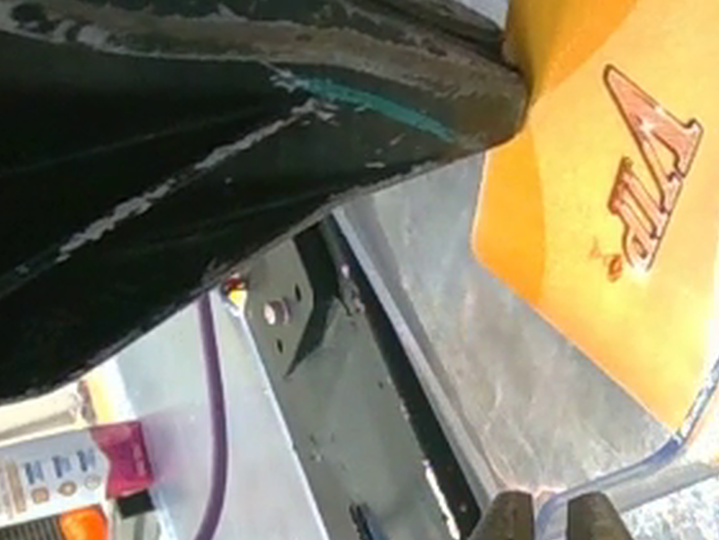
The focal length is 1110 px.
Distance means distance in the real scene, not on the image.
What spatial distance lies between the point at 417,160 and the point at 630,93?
3.1cm

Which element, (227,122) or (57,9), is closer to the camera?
(57,9)

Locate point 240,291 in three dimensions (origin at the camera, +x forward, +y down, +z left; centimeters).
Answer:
(47.2, 1.0, 4.6)

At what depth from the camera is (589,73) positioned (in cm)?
14.3

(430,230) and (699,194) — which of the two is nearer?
(699,194)

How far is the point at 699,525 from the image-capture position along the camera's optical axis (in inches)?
8.50

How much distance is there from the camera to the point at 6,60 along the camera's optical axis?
118mm

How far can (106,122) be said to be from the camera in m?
0.128

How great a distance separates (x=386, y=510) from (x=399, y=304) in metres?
0.080

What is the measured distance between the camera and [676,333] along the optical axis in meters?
0.149

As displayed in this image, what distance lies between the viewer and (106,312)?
14.7 centimetres

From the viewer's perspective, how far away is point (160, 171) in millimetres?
135

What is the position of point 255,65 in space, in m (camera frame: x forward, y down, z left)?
(0.126, -0.022, 0.010)

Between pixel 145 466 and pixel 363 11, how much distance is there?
70.6 cm

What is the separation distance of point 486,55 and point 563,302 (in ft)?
0.131

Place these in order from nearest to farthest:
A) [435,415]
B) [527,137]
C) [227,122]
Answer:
[227,122], [527,137], [435,415]

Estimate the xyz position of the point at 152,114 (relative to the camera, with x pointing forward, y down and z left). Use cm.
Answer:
(12.9, -1.7, 2.2)

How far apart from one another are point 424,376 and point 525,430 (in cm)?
6.5

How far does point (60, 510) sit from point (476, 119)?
2.276ft

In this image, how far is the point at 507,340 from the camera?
281 millimetres

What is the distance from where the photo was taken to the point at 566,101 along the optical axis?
5.87 inches

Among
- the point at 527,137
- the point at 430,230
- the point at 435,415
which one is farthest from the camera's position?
the point at 435,415

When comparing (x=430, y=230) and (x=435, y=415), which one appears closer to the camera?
(x=430, y=230)
